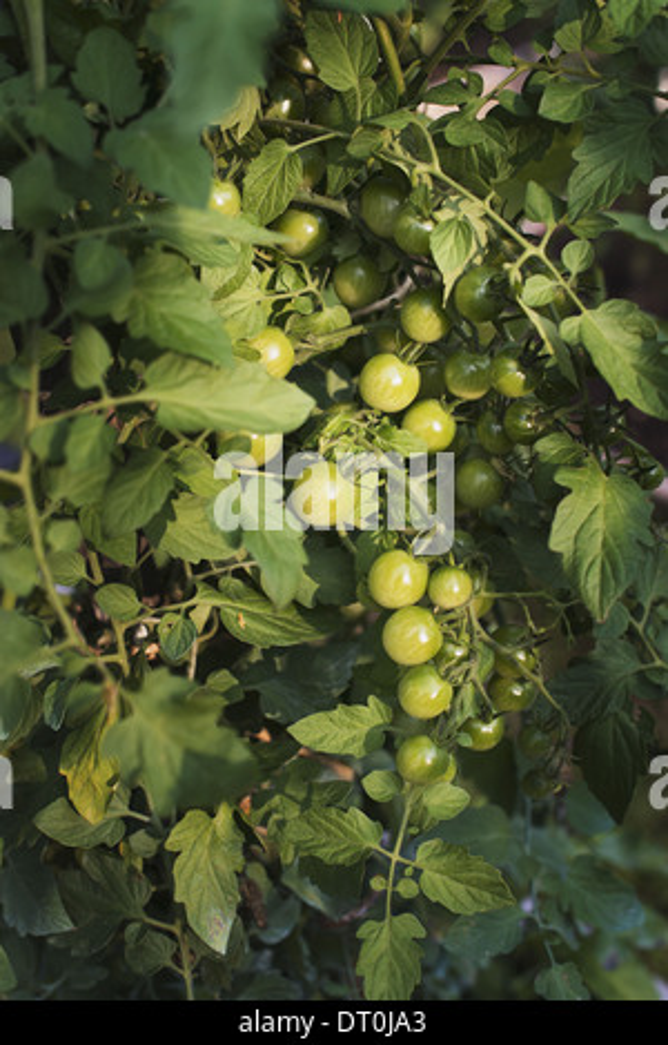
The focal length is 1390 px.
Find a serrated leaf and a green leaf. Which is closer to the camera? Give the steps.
Serrated leaf: pixel (346, 729), depth ≈ 59.1 cm
Green leaf: pixel (223, 397), depth ≈ 48.0 cm
Comparison: 48.0 < 59.1
Answer: green leaf
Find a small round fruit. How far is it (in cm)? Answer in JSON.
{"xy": [323, 497], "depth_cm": 57.3}
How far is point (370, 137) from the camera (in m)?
0.560
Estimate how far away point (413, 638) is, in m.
0.578
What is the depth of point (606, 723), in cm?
61.9
